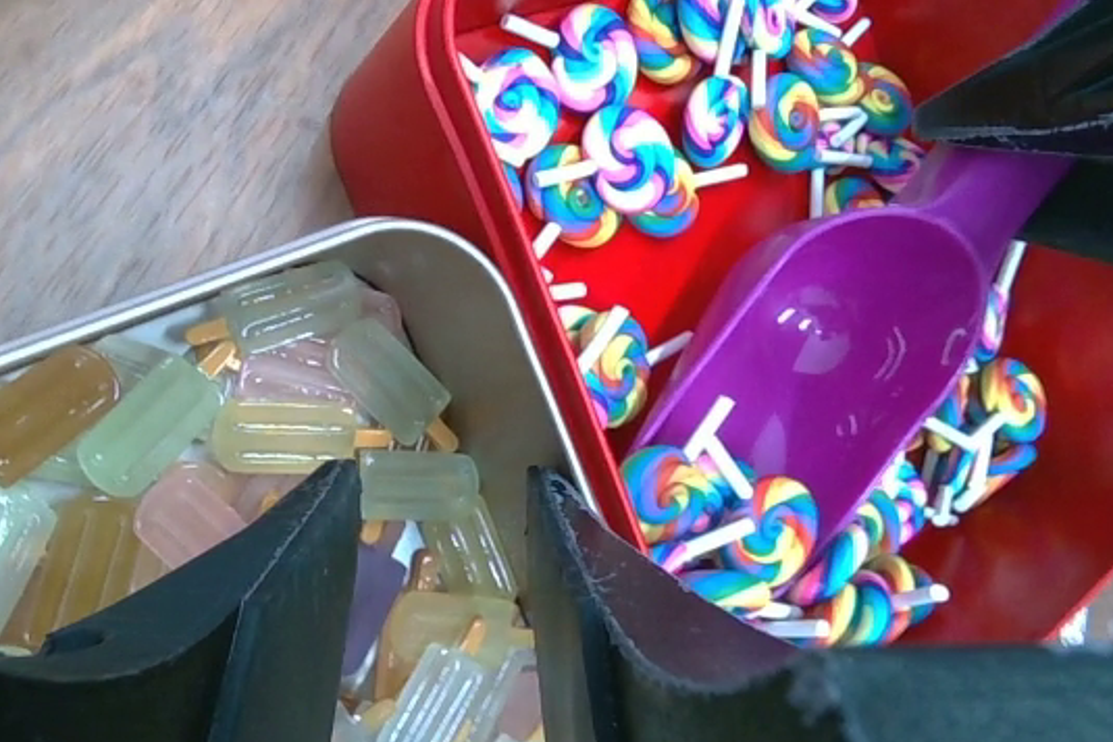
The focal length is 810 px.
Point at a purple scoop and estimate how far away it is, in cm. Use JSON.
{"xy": [837, 335], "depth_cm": 20.0}
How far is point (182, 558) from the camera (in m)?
0.149
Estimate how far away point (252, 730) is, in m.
0.076
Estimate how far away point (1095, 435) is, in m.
0.244
